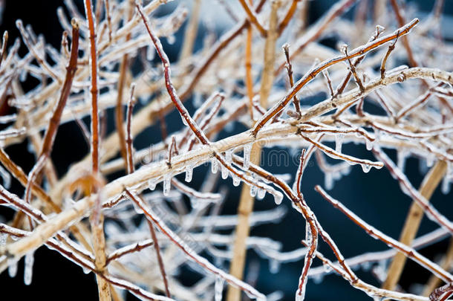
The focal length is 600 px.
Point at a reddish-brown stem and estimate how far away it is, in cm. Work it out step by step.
Location: (56, 113)
Opposite edges: (28, 202), (76, 21)
Span in the image = sqrt((76 - 28)^2 + (202 - 21)^2) = 187 px
True span ≈ 13.3 cm
Depth = focal length * true span / span in the image = 600 * 13.3 / 187 = 42.7 cm
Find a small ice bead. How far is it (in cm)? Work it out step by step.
Location: (28, 267)
Opposite edges: (27, 285), (30, 252)
Span in the image = sqrt((30 - 27)^2 + (285 - 252)^2) = 33 px
True span ≈ 2.0 cm
Depth = focal length * true span / span in the image = 600 * 2.0 / 33 = 36.4 cm
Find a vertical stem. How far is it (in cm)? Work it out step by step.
Location: (414, 223)
Opposite edges: (385, 288), (440, 160)
Span in the image = sqrt((440 - 385)^2 + (288 - 160)^2) = 139 px
True span ≈ 11.6 cm
Depth = focal length * true span / span in the image = 600 * 11.6 / 139 = 50.1 cm
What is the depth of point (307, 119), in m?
0.359
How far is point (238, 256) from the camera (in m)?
0.509
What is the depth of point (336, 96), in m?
0.356
